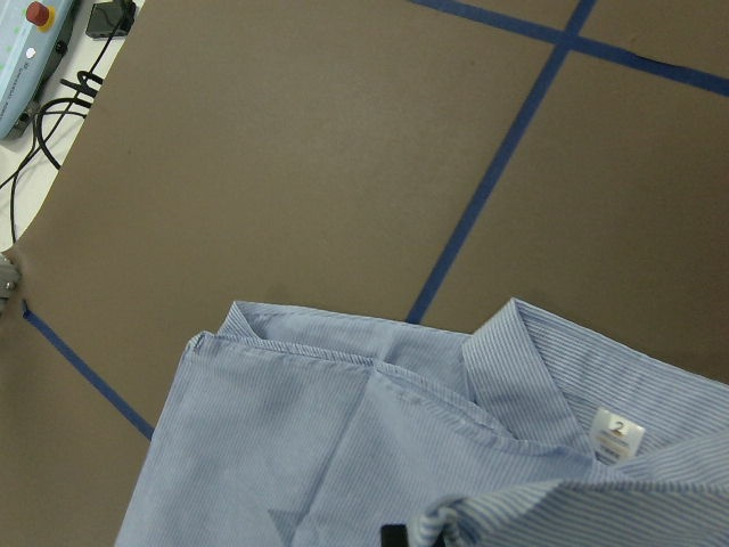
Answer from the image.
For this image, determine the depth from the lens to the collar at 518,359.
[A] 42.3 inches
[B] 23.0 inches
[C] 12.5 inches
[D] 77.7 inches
[C] 12.5 inches
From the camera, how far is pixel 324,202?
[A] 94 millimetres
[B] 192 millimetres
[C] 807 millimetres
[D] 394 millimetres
[D] 394 millimetres
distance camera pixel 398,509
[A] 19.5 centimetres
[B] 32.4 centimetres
[B] 32.4 centimetres
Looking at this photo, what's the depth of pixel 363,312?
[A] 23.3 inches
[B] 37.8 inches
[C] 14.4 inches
[C] 14.4 inches
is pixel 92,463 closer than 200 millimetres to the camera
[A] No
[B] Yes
[A] No
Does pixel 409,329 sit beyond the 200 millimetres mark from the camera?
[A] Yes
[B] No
[A] Yes
